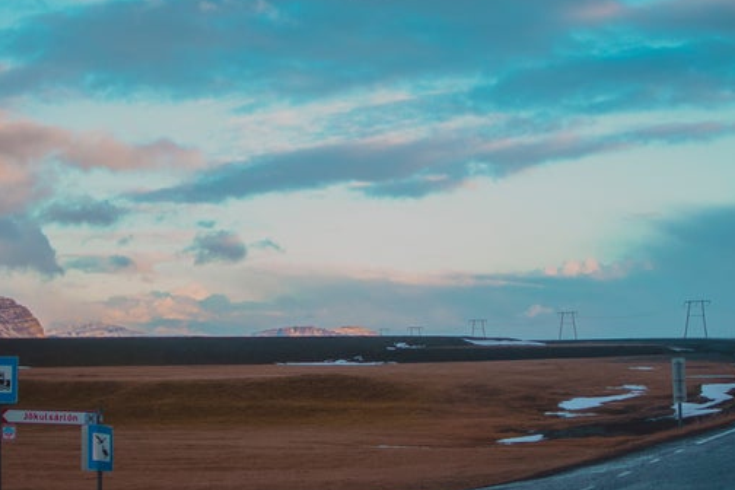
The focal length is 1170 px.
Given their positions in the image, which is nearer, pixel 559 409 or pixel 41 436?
pixel 41 436

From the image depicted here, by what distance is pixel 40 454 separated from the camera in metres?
38.5

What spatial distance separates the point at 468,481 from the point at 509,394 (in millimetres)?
45171

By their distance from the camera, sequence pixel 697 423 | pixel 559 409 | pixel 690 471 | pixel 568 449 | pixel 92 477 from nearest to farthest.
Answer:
pixel 690 471, pixel 92 477, pixel 568 449, pixel 697 423, pixel 559 409

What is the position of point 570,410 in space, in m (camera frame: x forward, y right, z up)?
(60.19, 10.59, -8.63)

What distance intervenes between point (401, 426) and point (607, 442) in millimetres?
15209

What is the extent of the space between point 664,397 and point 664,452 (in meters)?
38.7

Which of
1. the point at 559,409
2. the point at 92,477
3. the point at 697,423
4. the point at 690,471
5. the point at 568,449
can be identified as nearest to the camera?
the point at 690,471

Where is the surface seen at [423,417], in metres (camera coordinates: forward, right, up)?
(57.83, 2.80, -8.62)

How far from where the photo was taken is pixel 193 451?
128 ft

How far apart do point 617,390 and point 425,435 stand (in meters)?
32.7

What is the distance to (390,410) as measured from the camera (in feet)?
203

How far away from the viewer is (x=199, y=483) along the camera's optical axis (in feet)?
93.0

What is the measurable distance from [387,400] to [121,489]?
40.6 meters

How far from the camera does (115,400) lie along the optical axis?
64854mm

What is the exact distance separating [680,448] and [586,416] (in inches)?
919

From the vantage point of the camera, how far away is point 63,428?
5055 cm

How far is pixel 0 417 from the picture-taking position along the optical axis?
68.6 feet

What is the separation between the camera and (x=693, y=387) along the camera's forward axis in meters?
74.6

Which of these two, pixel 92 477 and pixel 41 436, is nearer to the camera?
pixel 92 477

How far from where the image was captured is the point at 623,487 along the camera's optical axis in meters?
22.5

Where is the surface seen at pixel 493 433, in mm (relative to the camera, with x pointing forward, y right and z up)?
(47019, 5124, -7676)
